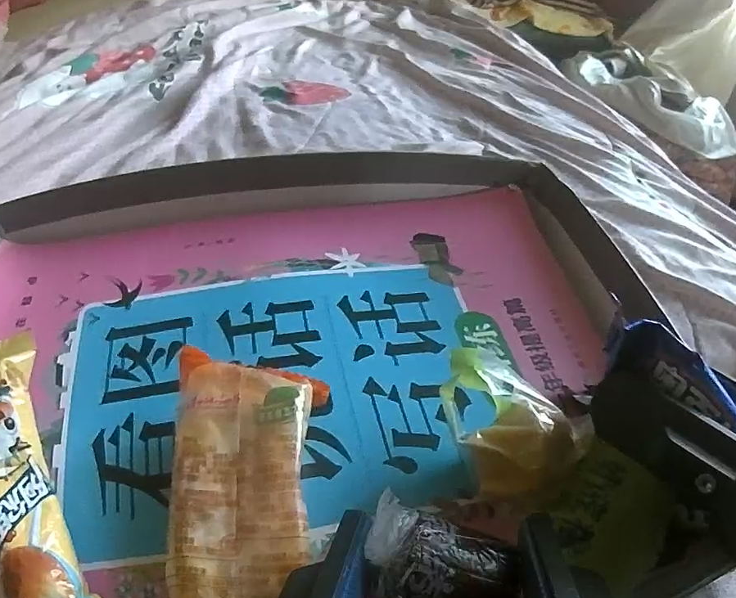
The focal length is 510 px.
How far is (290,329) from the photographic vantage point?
0.652ft

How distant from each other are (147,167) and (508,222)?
225 millimetres

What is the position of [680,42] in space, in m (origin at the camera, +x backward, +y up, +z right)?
(-1.221, 0.866, 0.910)

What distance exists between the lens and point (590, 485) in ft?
0.419

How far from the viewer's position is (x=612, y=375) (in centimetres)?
11.5

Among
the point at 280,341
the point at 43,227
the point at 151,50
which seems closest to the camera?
the point at 280,341

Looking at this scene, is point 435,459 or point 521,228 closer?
point 435,459

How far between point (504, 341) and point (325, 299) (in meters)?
0.077

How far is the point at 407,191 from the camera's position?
0.266 metres

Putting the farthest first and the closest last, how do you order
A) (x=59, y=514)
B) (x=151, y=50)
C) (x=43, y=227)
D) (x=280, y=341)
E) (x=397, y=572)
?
(x=151, y=50)
(x=43, y=227)
(x=280, y=341)
(x=59, y=514)
(x=397, y=572)

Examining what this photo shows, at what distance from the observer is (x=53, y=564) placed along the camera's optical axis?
4.11 inches

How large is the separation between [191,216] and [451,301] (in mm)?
135

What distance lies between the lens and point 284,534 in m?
0.118

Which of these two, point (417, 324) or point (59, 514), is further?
point (417, 324)

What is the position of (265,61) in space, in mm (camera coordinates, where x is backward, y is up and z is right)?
(-451, 234, -106)

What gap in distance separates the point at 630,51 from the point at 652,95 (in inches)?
11.57

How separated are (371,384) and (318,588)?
0.341 feet

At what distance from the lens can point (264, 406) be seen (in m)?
0.142

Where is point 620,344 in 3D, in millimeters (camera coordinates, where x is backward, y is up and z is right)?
(-113, -10, 61)

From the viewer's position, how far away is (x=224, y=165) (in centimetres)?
23.9

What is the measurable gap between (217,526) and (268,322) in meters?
0.095

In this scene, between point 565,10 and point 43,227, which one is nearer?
point 43,227

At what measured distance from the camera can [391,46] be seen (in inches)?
20.85
